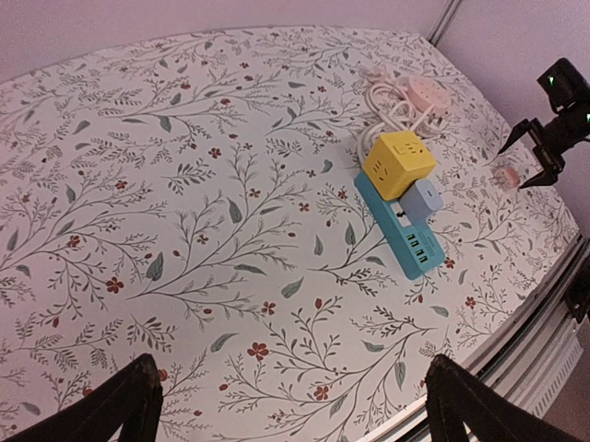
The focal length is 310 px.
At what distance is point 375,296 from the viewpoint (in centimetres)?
34.7

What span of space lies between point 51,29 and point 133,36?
0.531 ft

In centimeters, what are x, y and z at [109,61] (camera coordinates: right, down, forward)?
(-32.7, -27.8, 45.1)

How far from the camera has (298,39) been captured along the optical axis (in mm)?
593

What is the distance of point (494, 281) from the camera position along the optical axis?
1.300 ft

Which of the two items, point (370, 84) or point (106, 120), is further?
point (370, 84)

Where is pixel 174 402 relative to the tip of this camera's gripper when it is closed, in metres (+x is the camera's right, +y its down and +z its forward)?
(-0.111, 0.123, 0.154)

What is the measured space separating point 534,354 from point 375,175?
1.225 feet

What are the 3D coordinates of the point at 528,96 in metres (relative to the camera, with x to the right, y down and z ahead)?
(0.617, -0.313, 0.618)

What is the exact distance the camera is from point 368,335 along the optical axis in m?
0.322

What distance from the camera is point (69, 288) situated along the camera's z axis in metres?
0.272

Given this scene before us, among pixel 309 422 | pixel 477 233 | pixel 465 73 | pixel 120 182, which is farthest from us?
pixel 465 73

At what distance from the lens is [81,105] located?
392mm

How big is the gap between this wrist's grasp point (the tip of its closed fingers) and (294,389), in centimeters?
22.0

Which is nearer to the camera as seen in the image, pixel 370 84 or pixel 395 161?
pixel 395 161

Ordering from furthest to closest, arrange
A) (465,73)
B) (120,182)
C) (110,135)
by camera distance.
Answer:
(465,73) > (110,135) > (120,182)

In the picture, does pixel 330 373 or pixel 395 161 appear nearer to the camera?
pixel 330 373

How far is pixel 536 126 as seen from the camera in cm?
41.4

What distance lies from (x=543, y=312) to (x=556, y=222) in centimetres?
24.4

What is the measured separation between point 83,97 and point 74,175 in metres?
0.161

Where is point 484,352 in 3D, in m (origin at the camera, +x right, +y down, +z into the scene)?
(0.256, 0.181, 0.337)

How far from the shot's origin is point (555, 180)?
402mm

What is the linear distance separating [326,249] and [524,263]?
36.0cm

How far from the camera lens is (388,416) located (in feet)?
0.915

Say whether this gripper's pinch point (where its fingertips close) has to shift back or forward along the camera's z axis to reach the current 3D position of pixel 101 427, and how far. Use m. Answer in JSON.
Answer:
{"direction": "back", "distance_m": 0.036}

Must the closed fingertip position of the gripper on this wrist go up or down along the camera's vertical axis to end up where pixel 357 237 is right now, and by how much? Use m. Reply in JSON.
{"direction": "up", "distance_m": 0.027}

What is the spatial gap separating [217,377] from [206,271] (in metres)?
0.110
